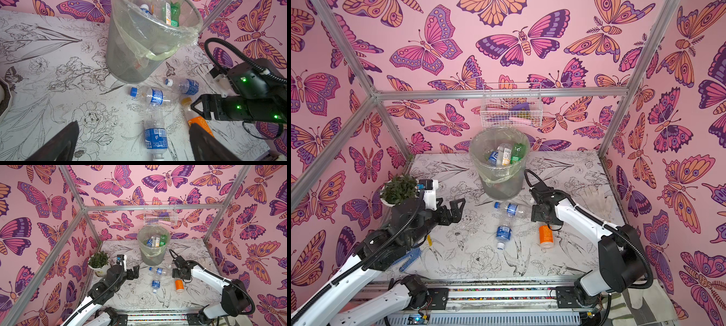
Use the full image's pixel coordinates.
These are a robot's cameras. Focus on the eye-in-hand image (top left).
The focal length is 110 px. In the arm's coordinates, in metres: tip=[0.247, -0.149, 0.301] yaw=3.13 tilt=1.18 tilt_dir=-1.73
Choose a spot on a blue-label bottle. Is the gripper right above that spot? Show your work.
Blue-label bottle: pixel (155, 133)
Where the gripper would land: (98, 153)
Gap right in the image ≈ 0.148 m
Gap up in the image ≈ 0.043 m
Image right, in the arm's axes = (cos(yaw), sin(yaw)) = (cos(3.13), sin(3.13)) = (-1.000, 0.012)
Image up, in the arm's axes = (-sin(yaw), cos(yaw)) = (-0.012, -1.000)
Move = gap right × image right + gap up × image up = 0.148 × (-1.000, 0.012) + 0.043 × (-0.012, -1.000) = (-0.149, -0.041) m
Goal = tip + move = (0.247, -0.149) + (-0.149, -0.041) = (0.098, -0.190) m
Length of the move = √((-0.149)² + (-0.041)²) = 0.155 m
Lined up (within 0.02 m)? 0.155 ≥ 0.02, so no
